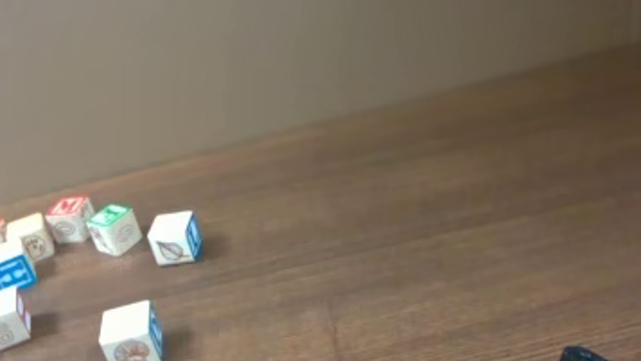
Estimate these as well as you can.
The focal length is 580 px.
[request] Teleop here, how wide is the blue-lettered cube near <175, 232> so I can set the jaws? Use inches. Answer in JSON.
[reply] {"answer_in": 1.5}
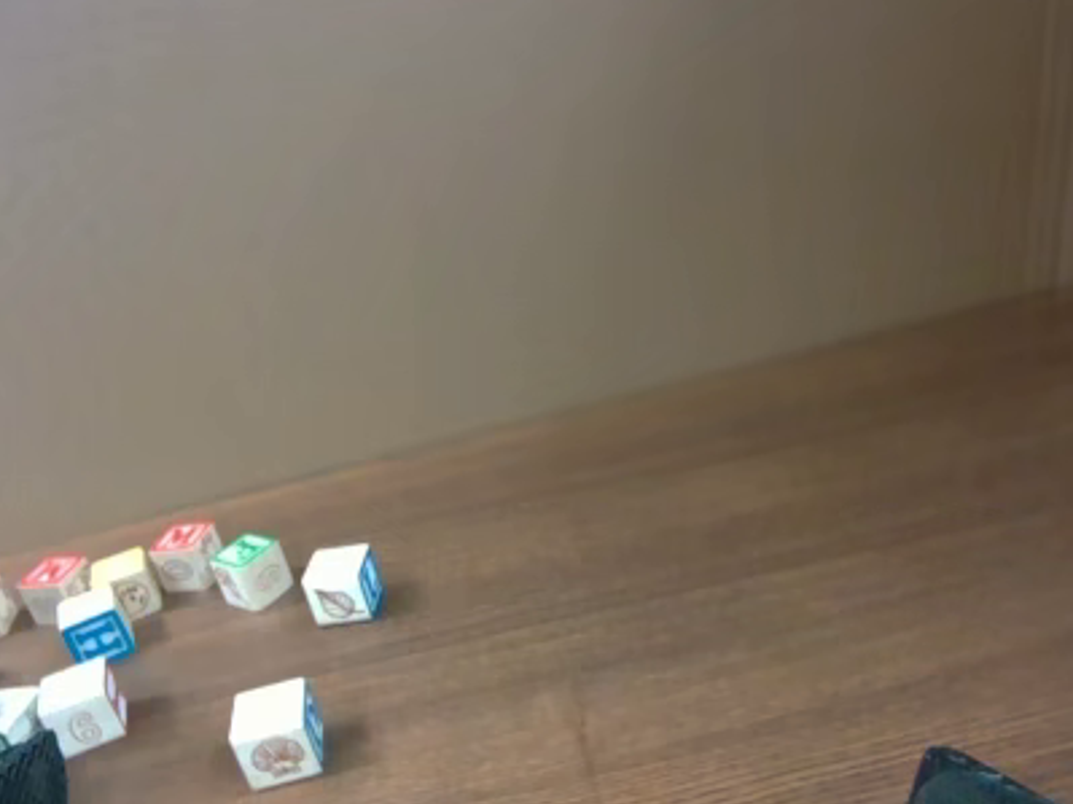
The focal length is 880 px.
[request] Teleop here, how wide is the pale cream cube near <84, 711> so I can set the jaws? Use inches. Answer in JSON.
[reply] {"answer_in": 1.4}
